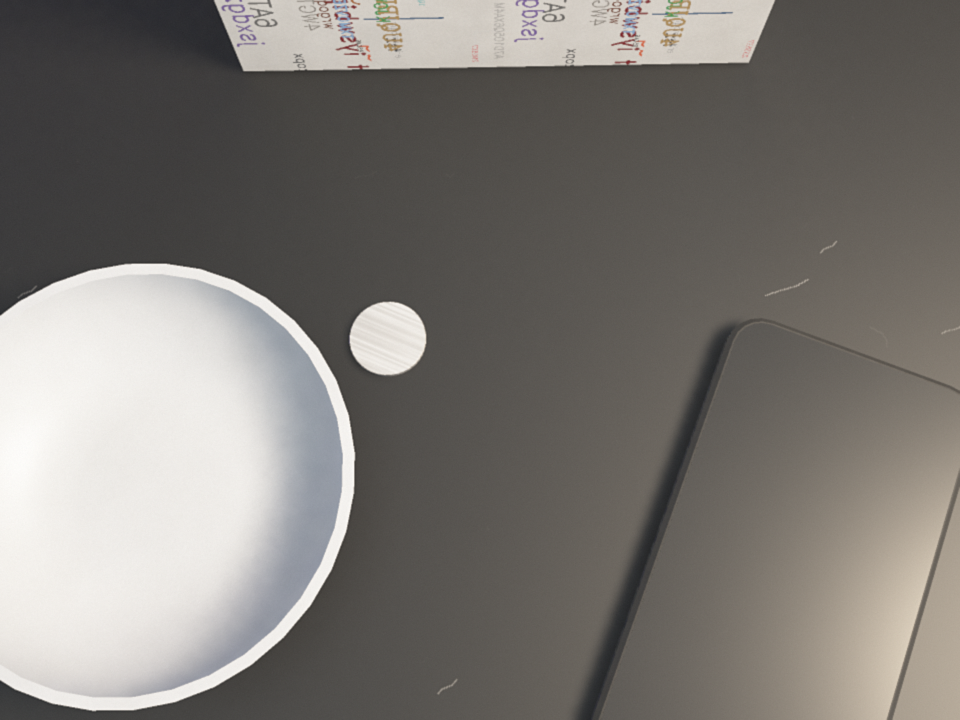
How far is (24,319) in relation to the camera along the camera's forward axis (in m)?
0.308

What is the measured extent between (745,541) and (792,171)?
117mm

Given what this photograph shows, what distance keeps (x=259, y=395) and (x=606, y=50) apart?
0.150 m

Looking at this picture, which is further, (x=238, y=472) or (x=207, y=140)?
(x=207, y=140)

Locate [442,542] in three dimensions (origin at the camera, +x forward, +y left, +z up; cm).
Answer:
(31.9, 1.1, -5.2)

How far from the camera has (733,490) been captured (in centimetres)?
31.3

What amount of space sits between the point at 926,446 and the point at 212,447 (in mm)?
203

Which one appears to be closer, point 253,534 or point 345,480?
point 345,480

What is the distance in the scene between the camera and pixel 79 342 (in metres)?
0.320

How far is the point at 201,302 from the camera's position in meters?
0.316

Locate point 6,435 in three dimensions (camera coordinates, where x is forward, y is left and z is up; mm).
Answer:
(316, 133, -21)

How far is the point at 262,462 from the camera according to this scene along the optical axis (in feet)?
1.054

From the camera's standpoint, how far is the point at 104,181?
0.350 meters

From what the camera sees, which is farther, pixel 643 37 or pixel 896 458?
pixel 643 37

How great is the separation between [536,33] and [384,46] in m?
0.047

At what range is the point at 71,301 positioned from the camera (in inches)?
12.28

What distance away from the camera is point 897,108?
0.353 meters
